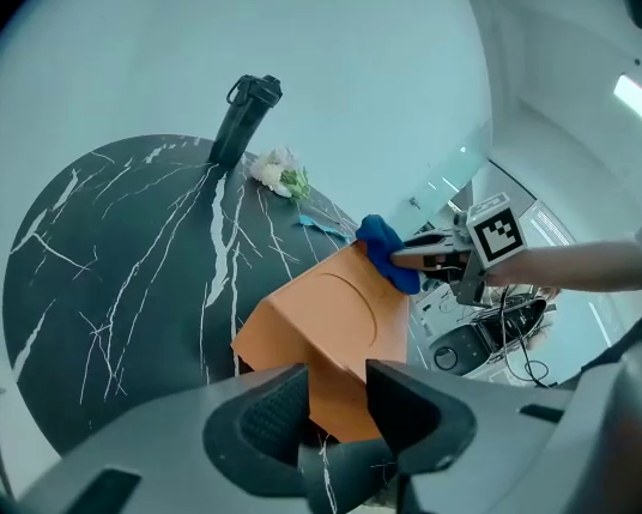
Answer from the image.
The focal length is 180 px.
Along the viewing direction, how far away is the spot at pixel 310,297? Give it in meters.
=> 0.123 meters
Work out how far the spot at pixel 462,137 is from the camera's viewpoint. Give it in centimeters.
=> 145.5 centimeters
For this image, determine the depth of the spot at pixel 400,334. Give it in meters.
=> 0.153 meters
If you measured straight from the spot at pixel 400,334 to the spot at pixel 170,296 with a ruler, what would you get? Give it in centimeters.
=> 21.6 centimeters
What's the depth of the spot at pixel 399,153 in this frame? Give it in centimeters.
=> 137.4 centimeters
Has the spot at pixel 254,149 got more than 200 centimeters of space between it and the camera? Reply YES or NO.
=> NO
